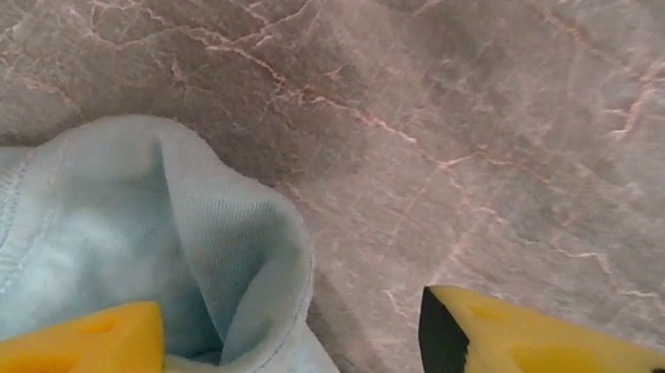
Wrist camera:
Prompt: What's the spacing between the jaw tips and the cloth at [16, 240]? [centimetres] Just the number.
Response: 5.9

